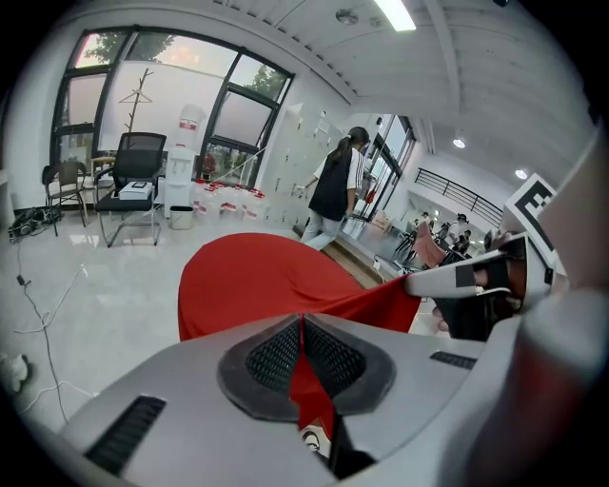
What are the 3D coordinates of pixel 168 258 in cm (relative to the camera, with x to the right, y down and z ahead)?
(-107.7, 9.5, 94.6)

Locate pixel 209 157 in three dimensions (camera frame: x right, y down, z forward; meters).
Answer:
(-1.298, -1.309, 1.693)

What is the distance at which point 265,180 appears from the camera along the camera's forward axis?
195.0 cm

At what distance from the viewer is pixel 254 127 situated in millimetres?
1811

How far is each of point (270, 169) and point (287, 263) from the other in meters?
1.891

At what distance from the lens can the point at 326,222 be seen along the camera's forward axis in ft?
4.396

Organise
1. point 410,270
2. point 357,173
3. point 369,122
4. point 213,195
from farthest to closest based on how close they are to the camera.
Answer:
point 369,122 > point 410,270 > point 213,195 > point 357,173

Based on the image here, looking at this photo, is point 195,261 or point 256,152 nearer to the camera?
point 195,261

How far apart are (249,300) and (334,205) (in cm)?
116.7

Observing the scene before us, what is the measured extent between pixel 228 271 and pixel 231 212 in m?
1.857

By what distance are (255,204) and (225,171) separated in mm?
857

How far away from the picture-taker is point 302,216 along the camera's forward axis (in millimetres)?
2419

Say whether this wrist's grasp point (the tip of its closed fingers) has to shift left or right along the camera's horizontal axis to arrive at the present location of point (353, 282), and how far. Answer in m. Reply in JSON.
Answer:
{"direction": "right", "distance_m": 0.167}

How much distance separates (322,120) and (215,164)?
1666 mm

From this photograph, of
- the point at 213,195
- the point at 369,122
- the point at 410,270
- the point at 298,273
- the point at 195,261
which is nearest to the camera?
the point at 195,261

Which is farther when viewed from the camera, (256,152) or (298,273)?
(256,152)

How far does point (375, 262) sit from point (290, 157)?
6.173 feet

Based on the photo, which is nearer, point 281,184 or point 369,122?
point 281,184

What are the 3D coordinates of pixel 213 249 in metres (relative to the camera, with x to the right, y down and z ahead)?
(-0.214, 0.007, 0.329)

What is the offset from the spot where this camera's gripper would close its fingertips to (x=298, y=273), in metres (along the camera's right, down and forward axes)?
(-0.009, 0.018, 0.268)

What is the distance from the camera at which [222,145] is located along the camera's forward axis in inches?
66.68

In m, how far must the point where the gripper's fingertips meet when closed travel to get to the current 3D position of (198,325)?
0.181

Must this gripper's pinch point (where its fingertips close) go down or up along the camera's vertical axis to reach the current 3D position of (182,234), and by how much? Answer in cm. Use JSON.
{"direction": "up", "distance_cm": 18.2}

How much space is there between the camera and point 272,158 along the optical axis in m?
1.825

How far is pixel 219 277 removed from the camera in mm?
266

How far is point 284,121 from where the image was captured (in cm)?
161.7

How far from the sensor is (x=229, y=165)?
1948 mm
